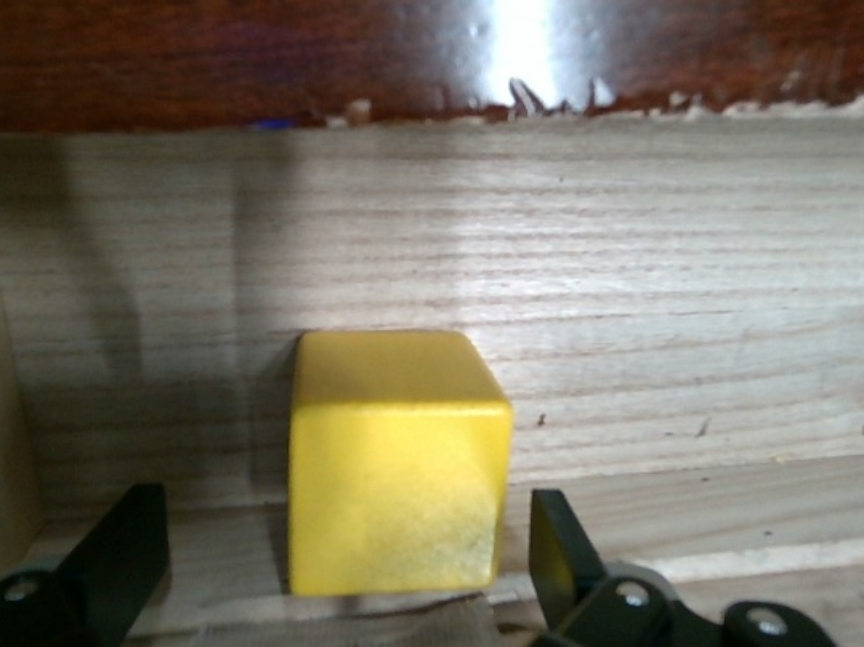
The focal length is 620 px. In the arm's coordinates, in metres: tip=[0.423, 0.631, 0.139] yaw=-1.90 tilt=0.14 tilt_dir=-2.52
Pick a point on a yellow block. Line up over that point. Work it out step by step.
Yellow block: at (395, 462)
Where the gripper would land: (354, 503)
Offset right in the image ≈ 0.008 m
Offset up in the image ≈ 0.025 m
Image right, in the arm's axes = (cos(yaw), sin(yaw)) = (cos(-1.90), sin(-1.90)) = (-0.323, -0.946)
Image up, in the arm's axes = (-sin(yaw), cos(yaw)) = (0.946, -0.323)
Move = offset right × image right + offset up × image up = 0.008 × (-0.323, -0.946) + 0.025 × (0.946, -0.323) = (0.021, -0.016) m
New position = tip + move = (0.423, 0.631) + (0.021, -0.016) = (0.444, 0.615) m
Length of the move = √(0.021² + (-0.016)²) = 0.026 m
Lined up before moving (within 0.02 m)? 0.026 ≥ 0.02, so no
